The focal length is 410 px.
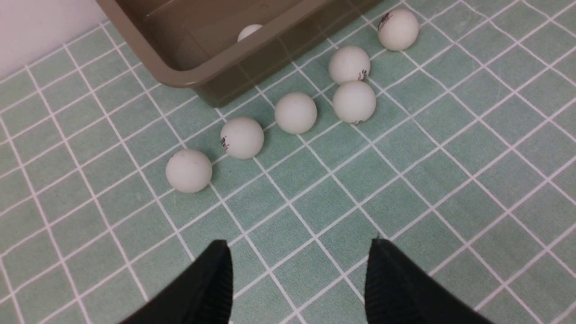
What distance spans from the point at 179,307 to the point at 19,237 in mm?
373

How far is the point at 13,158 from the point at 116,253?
0.162m

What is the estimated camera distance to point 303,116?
369 millimetres

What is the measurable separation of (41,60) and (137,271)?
28.8 cm

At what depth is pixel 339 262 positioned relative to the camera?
1.109 ft

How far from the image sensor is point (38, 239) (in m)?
0.372

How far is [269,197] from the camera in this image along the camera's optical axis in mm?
368

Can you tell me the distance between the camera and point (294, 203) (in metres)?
0.364

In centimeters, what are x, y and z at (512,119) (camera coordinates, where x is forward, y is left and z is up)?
(38.1, -20.8, 4.5)

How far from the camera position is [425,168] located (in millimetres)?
367

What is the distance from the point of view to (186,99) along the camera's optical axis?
1.398 ft

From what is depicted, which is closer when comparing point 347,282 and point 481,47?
point 347,282

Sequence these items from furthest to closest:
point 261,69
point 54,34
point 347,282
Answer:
point 54,34, point 261,69, point 347,282

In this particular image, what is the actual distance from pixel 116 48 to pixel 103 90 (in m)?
0.058

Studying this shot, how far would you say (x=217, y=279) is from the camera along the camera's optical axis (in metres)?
0.098

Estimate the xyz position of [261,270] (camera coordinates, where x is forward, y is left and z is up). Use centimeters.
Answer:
(34.1, 2.4, -8.6)

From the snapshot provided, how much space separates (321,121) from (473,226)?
0.165 m

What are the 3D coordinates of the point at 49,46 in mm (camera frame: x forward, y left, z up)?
(474, 279, 141)

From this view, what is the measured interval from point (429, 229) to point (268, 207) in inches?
5.50

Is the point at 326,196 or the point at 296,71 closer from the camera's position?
the point at 326,196

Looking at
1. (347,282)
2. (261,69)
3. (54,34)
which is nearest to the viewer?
(347,282)

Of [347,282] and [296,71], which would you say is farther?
[296,71]

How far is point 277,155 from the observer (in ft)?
1.269
